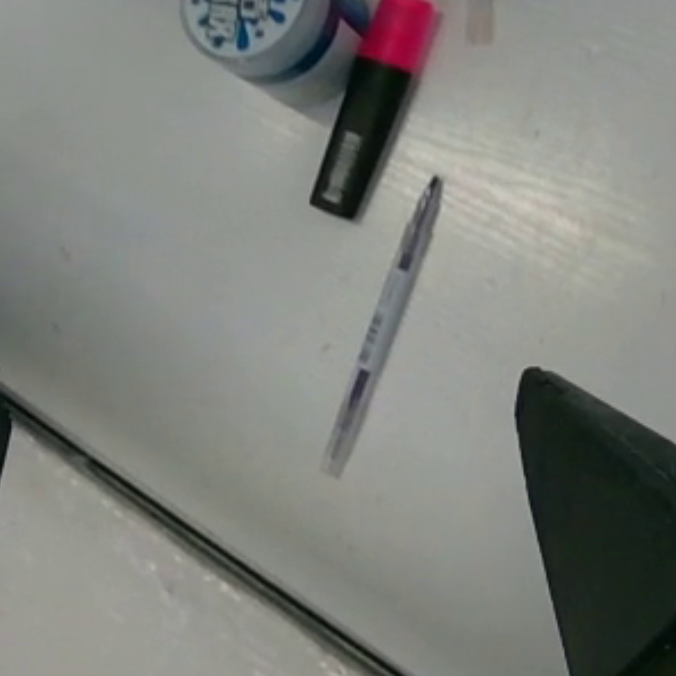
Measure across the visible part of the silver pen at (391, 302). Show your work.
True span ≈ 14.4 cm
Opposite edges: (330, 475), (436, 179)
Apparent span = √((436 − 330)² + (475 − 179)²) = 314 px
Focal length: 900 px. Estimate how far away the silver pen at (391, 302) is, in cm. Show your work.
Depth = focal length × true span / apparent span = 900 × 14.4 / 314 = 41.3 cm
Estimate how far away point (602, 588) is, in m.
0.11
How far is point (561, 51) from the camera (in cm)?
38.6
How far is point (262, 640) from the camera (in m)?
0.42
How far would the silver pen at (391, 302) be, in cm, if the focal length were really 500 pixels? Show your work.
Depth = focal length × true span / apparent span = 500 × 14.4 / 314 = 22.9 cm
